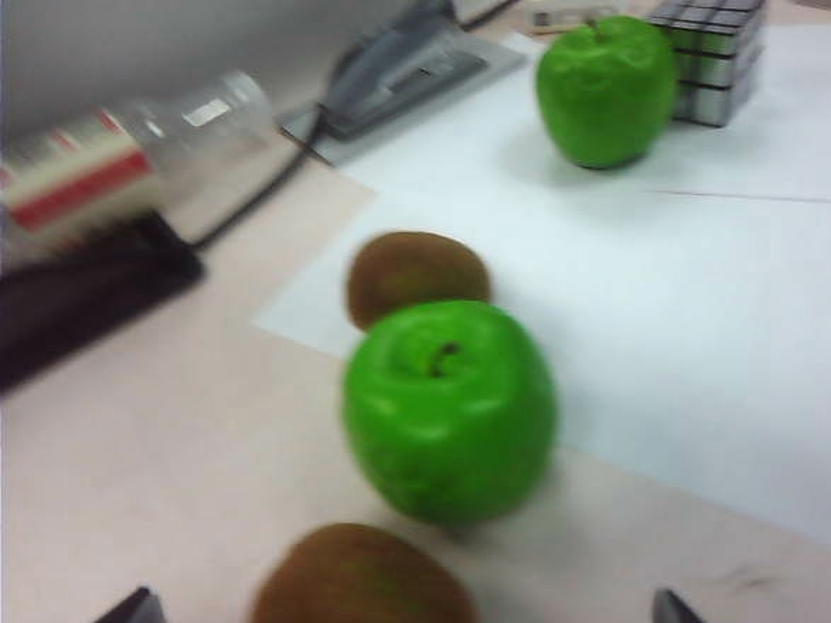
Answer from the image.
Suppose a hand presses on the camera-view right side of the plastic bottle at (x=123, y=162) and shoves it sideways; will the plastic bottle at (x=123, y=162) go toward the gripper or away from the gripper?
Away from the gripper
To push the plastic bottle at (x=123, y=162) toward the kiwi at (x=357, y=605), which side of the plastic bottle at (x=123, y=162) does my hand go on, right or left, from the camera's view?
Left
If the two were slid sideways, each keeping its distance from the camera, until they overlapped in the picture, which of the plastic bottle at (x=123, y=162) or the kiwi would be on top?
The kiwi
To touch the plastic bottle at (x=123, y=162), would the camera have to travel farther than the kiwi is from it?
Yes
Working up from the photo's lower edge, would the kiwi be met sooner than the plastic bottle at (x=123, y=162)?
Yes
